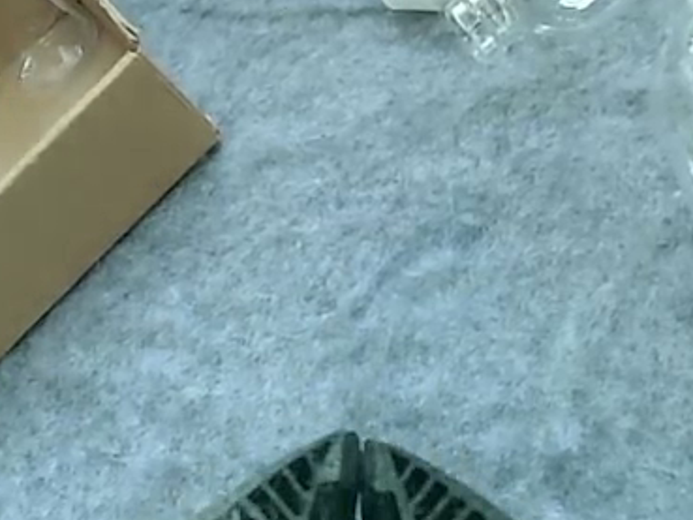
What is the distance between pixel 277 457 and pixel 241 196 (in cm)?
8.9

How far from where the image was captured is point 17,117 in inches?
13.77

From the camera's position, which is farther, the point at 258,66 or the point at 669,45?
the point at 258,66

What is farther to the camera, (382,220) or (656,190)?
(382,220)

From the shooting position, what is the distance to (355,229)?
230mm

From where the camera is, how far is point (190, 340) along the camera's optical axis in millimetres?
241

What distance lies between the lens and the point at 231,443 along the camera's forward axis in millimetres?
215

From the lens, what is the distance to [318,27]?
284 mm

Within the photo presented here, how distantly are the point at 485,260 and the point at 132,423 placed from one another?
0.107m

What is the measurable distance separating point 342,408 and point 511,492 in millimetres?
49

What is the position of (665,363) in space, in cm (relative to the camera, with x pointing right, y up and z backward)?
(6.5, -2.1, -16.8)

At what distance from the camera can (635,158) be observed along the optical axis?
0.196 m

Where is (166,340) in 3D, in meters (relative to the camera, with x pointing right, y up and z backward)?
(-0.051, -0.023, -0.246)

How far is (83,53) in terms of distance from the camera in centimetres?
34.3

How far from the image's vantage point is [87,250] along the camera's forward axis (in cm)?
27.0

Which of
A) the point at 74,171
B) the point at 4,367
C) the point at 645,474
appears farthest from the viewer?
the point at 4,367

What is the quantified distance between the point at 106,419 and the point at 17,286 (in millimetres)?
53
